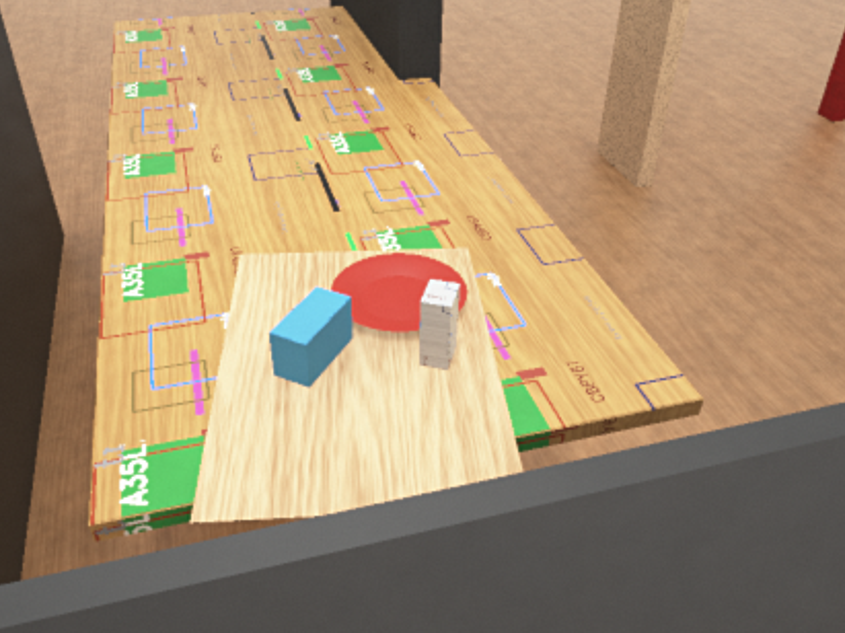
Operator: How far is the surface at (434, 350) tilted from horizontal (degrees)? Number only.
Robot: 90
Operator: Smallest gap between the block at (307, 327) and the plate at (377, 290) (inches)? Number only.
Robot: 0.5
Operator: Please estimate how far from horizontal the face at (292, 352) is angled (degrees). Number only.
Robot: 89
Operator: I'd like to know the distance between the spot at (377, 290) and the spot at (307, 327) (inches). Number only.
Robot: 7.4
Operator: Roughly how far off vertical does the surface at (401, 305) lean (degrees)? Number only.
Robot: 90
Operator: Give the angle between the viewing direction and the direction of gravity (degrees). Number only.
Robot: 53
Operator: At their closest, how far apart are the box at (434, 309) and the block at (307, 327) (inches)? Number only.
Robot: 3.6
